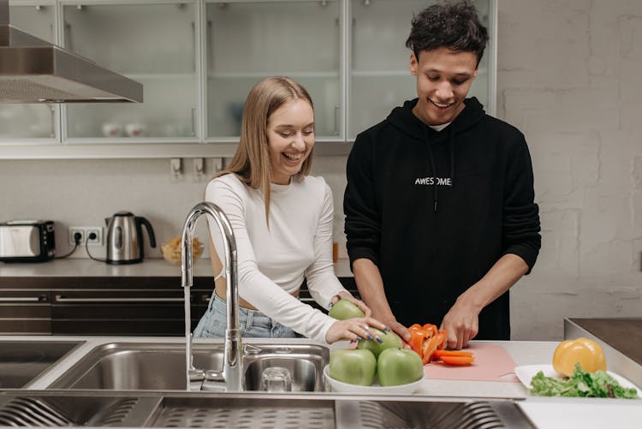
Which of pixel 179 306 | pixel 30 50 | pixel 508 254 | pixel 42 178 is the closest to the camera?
pixel 30 50

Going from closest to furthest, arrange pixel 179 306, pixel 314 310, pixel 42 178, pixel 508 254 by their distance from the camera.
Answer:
pixel 314 310 → pixel 508 254 → pixel 179 306 → pixel 42 178

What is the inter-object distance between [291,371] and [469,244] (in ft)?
2.28

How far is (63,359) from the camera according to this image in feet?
4.73

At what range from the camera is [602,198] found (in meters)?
3.26

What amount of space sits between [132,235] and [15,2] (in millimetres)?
1273

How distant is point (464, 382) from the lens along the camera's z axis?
4.36 feet

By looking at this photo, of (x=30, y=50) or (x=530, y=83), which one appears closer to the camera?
(x=30, y=50)

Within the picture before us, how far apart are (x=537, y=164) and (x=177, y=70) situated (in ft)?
6.28

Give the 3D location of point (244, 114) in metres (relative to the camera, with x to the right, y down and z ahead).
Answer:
(-0.21, -0.28, 1.72)

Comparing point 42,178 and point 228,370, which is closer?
point 228,370

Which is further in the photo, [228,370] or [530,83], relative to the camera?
[530,83]

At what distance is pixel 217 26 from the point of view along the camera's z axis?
305 centimetres

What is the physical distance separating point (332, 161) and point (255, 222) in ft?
5.65

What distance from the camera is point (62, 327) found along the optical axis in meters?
2.88

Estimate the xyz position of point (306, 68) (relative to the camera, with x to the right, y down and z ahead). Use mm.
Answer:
(-70, -722, 3064)

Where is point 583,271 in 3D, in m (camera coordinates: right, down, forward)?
(1.39, 0.30, 3.29)

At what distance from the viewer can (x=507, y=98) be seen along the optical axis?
3230mm

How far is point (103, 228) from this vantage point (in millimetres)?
3451

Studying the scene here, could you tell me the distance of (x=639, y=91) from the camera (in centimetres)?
321

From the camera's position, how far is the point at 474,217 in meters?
1.84

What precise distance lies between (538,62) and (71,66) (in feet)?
8.80

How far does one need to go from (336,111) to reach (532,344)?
1.74 m
